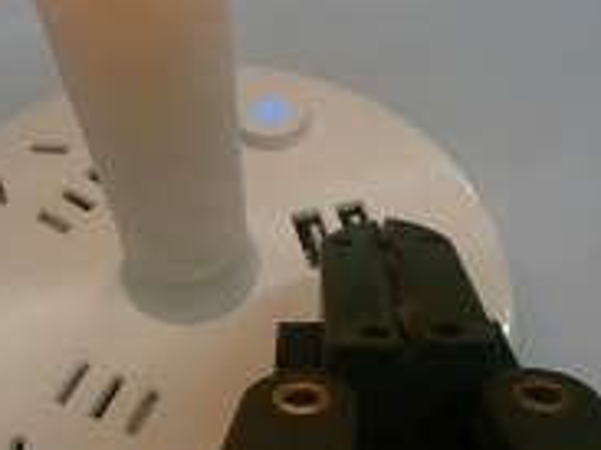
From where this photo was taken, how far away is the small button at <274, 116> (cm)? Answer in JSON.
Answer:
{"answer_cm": 15.1}
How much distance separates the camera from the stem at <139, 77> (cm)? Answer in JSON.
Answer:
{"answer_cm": 8.4}
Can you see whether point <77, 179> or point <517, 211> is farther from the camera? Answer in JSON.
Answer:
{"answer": "point <517, 211>"}
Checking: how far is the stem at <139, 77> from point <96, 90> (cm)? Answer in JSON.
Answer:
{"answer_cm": 0.5}
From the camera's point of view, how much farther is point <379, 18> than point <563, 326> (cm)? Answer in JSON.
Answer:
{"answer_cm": 6.8}
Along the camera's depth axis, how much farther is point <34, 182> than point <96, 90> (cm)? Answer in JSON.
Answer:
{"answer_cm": 5.7}
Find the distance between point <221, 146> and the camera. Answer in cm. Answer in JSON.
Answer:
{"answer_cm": 10.1}
